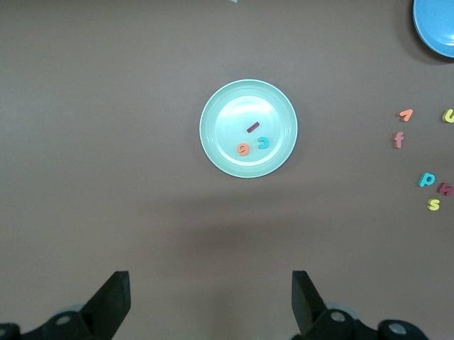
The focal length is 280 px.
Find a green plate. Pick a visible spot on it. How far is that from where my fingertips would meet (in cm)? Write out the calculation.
Where the fingertips would meet: at (211, 276), depth ≈ 16.4 cm
Green plate: at (245, 103), depth ≈ 56.4 cm
Forward = object depth - fingertip depth = 56.4 - 16.4 = 40.0 cm
Right of the fingertips ≈ 4.3 cm
Down from the fingertips ≈ -20.6 cm
Distance = √(forward² + right² + down²) = √(40.0² + 4.3² + (-20.6)²) = 45.2 cm
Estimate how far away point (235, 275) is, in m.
0.63
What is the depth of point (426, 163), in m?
0.58
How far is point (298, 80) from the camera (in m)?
0.56
